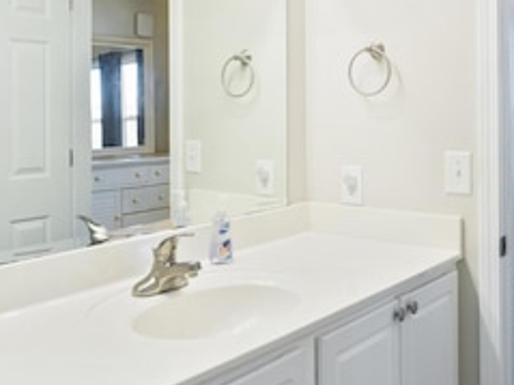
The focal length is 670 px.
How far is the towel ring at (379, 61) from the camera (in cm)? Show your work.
Endpoints: (372, 43), (372, 98)
True span: about 17.1 cm
Span in the image = 98 - 43 = 55 px
Distance = focal length * true span / span in the image = 670 * 17.1 / 55 = 208.3 cm
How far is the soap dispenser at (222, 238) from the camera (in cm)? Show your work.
Endpoints: (221, 211), (221, 265)
True span: about 14.7 cm
Span in the image = 265 - 211 = 54 px
Distance = focal length * true span / span in the image = 670 * 14.7 / 54 = 182.4 cm
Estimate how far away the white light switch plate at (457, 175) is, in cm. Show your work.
Endpoints: (457, 150), (457, 195)
True span: about 12.9 cm
Span in the image = 195 - 150 = 45 px
Distance = focal length * true span / span in the image = 670 * 12.9 / 45 = 192.1 cm
